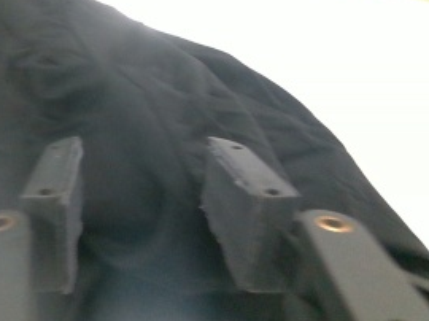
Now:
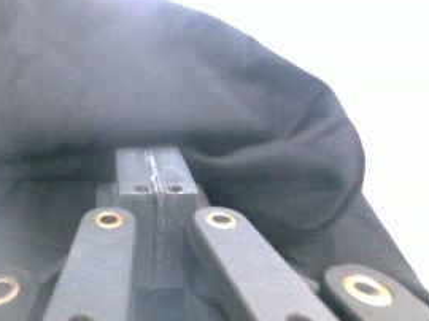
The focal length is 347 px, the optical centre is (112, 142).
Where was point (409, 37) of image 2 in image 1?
[423, 71]
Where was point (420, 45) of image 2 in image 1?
out of view
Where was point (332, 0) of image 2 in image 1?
[355, 42]
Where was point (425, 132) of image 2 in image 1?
out of view
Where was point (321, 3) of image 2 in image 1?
[345, 45]
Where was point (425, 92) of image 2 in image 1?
out of view
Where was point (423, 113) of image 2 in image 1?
out of view
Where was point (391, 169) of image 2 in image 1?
[406, 174]
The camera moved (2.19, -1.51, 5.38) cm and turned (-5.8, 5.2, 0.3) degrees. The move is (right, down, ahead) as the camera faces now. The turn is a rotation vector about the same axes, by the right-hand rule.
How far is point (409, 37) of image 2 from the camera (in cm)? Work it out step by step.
Match in image 1: (423, 71)
Lens distortion: small
With the camera's turn undone = (423, 71) rotated by (5.8, -5.2, -0.3) degrees = (377, 39)
Shift in x = 377 - 409 = -32 px
Pixels from centre = 377 - 112 = 265 px
Depth = (focal length · move right - pixels from centre · move ahead) / shift = (347 · 2.19 - 265 · 5.38) / (-32) = (759.93 - 1425.7) / (-32) = -665.77 / (-32) = 20.8 cm
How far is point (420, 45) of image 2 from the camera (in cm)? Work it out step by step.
Match in image 1: out of view, so can't triangulate
Depth ≈ 20.5 cm
